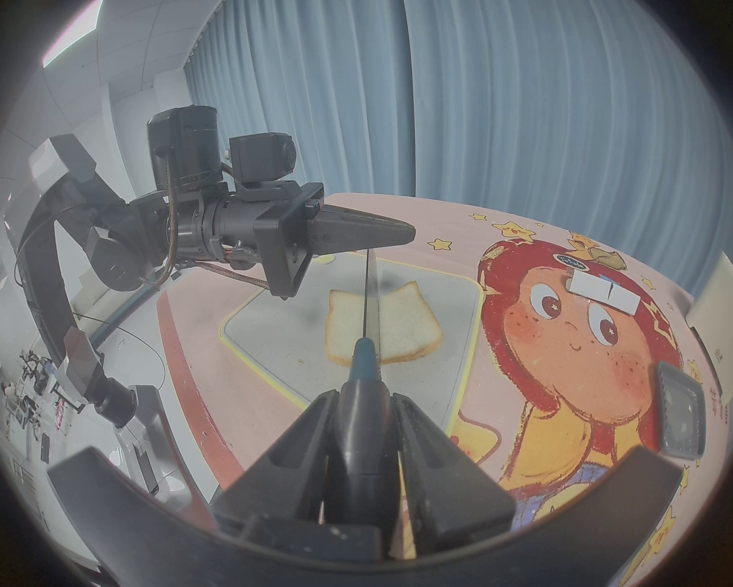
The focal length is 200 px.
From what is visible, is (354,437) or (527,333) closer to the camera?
(354,437)

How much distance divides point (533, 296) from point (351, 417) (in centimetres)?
23.8

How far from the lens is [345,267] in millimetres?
259

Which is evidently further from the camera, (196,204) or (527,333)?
(527,333)

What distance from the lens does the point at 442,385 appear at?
134 mm

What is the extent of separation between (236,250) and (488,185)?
1005 millimetres

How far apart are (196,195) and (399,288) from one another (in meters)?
0.194

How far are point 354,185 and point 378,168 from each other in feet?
0.740

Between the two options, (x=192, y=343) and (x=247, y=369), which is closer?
(x=247, y=369)

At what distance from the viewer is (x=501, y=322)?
17.1 cm

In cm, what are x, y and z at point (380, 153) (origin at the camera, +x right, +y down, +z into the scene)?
(6.6, -72.1, 88.7)

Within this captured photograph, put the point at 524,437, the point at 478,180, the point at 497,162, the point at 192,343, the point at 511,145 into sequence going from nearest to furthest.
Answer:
the point at 524,437 < the point at 192,343 < the point at 511,145 < the point at 497,162 < the point at 478,180

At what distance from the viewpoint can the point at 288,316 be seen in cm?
20.4

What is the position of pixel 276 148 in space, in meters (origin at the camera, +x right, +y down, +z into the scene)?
(-0.053, -0.084, 0.092)

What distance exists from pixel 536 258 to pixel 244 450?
1.334 ft

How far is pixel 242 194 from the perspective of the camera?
0.107 meters

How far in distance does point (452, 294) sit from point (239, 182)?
0.212 m

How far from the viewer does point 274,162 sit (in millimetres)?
96

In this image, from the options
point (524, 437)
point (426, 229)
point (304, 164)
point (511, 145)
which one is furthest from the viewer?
point (304, 164)

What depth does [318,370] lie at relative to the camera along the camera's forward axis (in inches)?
6.12

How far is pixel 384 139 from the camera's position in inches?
32.28

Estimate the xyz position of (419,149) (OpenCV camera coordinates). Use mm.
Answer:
(229, -638, 740)

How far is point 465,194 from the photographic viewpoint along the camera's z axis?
78.9 cm
